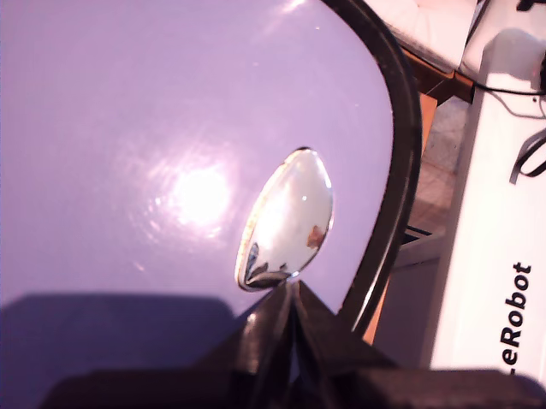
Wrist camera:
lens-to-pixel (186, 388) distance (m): 0.055
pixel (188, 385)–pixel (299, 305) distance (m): 0.059
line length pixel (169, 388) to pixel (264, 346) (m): 0.036
